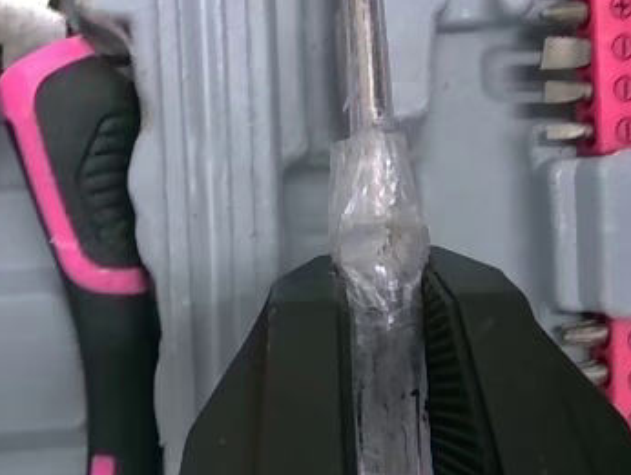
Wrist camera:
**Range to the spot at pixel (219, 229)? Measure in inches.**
4.8in or so.

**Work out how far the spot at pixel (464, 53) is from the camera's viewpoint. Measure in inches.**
It's 5.1in away.

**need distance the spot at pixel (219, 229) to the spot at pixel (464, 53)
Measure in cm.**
Roughly 5.5cm.

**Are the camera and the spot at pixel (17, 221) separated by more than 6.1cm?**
yes

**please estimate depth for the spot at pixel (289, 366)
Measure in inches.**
The spot at pixel (289, 366) sits about 2.7in away.

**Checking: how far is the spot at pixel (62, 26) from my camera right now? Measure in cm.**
Around 11.9cm.

